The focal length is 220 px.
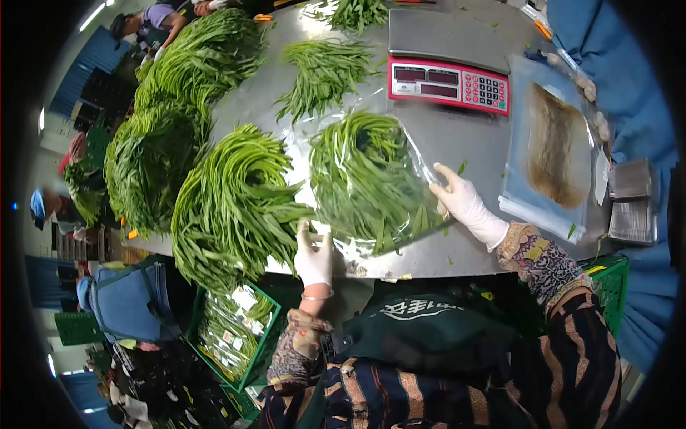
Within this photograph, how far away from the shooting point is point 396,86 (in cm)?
41.7

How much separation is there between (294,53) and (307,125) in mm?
248

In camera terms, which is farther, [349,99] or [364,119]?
[349,99]

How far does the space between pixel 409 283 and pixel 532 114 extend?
0.659 metres

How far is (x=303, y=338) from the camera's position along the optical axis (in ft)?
1.101

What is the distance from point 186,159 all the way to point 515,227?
876mm

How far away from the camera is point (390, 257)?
43.1 cm

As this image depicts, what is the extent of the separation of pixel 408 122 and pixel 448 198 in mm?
219

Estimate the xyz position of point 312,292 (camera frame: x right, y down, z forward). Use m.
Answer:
(-0.069, 0.136, 0.382)

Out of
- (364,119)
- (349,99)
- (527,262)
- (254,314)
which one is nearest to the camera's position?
(527,262)

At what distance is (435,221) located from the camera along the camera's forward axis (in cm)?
38.2

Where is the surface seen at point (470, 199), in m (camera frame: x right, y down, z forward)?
(0.194, -0.029, 0.314)

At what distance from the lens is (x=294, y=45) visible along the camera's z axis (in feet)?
1.632

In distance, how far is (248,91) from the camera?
60.7cm

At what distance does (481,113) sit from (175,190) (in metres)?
0.913

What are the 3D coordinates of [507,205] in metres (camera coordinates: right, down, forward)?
(0.346, -0.027, 0.391)

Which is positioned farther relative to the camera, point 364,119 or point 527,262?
point 364,119

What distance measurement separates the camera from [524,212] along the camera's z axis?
0.383m

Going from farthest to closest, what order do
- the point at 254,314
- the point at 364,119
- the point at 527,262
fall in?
the point at 254,314, the point at 364,119, the point at 527,262

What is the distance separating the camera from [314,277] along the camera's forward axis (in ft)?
1.256

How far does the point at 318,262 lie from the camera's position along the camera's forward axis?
0.386 meters

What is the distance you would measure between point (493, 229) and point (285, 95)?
60.3cm
